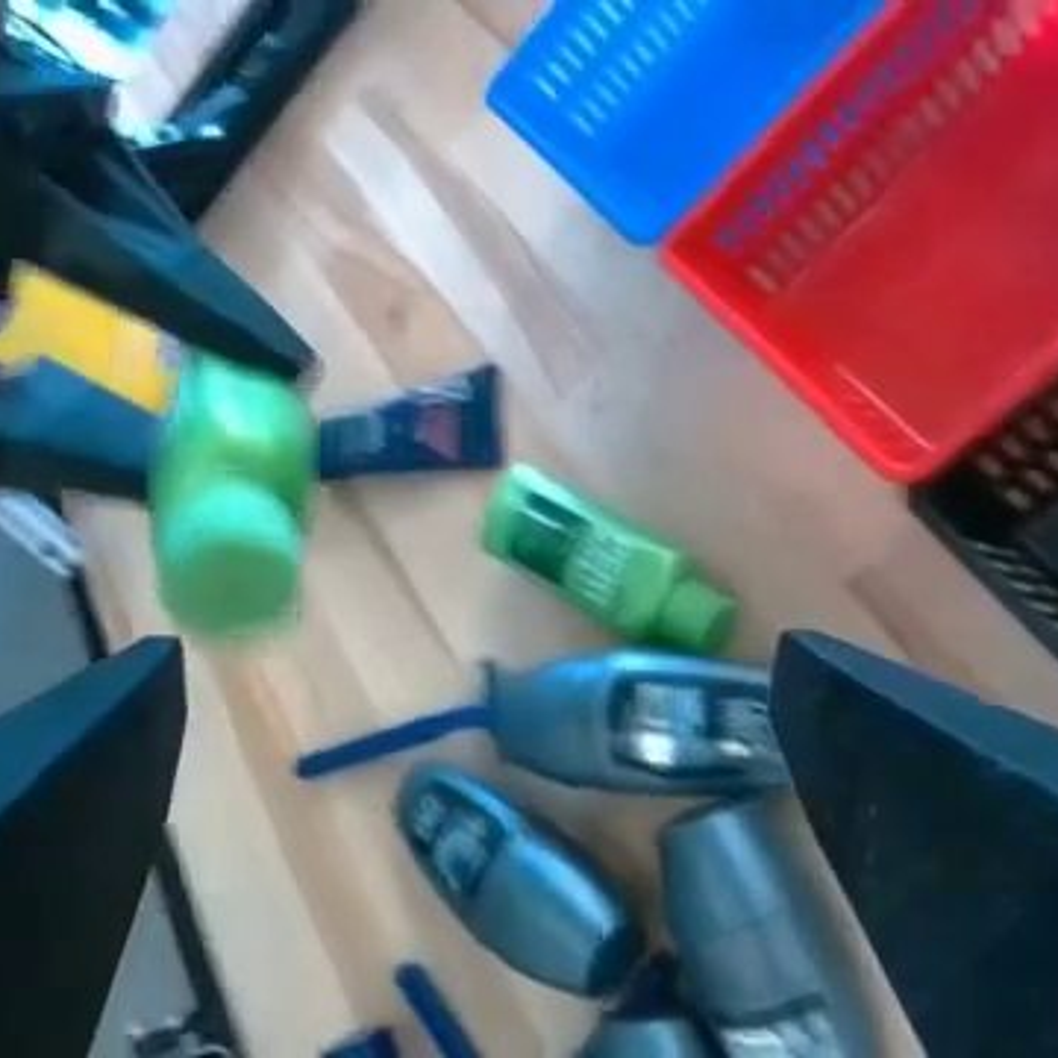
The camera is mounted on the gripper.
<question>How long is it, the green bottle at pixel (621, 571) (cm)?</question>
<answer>9.7</answer>
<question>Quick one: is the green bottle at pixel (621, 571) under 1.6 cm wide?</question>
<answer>No</answer>
